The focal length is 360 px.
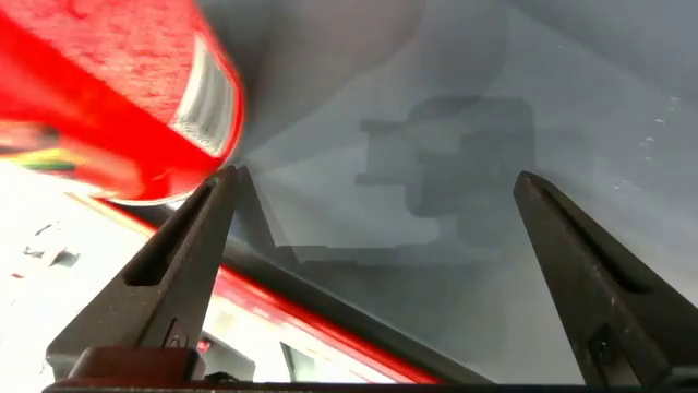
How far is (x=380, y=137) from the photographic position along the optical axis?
14.5 cm

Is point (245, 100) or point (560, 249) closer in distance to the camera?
point (560, 249)

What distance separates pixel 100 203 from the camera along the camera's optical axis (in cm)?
12.0

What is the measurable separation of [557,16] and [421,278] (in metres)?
0.131

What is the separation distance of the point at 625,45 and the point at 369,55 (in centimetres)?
11.5

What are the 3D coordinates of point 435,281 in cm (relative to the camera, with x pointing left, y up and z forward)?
(-3.2, -3.1, 13.8)

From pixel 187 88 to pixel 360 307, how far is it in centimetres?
9.2

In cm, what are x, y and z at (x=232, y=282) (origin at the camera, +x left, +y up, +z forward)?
(4.2, -3.0, 13.0)

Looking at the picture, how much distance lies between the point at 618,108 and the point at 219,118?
163mm

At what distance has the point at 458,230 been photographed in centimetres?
14.2

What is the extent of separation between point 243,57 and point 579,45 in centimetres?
14.5

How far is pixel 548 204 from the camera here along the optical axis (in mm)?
109

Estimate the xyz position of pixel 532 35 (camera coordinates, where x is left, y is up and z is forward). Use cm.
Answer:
(-7.9, 7.1, 15.8)

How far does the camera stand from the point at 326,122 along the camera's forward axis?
144mm

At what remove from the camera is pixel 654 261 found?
14.7 centimetres

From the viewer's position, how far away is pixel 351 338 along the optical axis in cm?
13.2

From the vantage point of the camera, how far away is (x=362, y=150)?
143 mm

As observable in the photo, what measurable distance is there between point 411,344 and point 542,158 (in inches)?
3.61

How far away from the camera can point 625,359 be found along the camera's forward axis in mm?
74

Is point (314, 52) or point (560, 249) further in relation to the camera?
point (314, 52)

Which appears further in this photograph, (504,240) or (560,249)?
(504,240)
